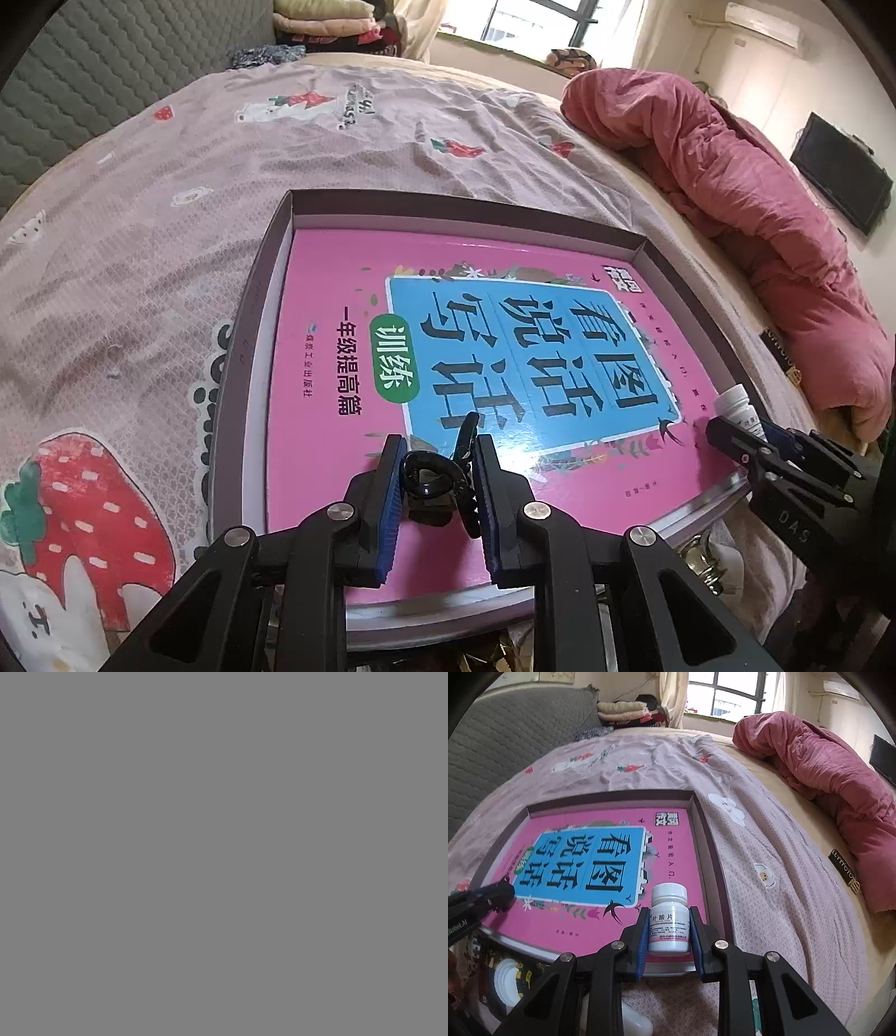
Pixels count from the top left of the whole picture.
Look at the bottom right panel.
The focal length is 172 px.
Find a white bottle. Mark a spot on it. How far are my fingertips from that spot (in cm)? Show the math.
Where the fingertips would meet: pixel (671, 915), depth ≈ 12.9 cm
White bottle: pixel (668, 918), depth ≈ 9.9 cm
Forward = object depth - fingertip depth = 9.9 - 12.9 = -3.0 cm
Right of the fingertips ≈ -0.2 cm
Down from the fingertips ≈ -0.6 cm
Straight-line distance = √(forward² + right² + down²) = √((-3.0)² + (-0.2)² + (-0.6)²) = 3.1 cm
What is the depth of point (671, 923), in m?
0.097
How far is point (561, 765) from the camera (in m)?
0.431
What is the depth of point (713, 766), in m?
0.412
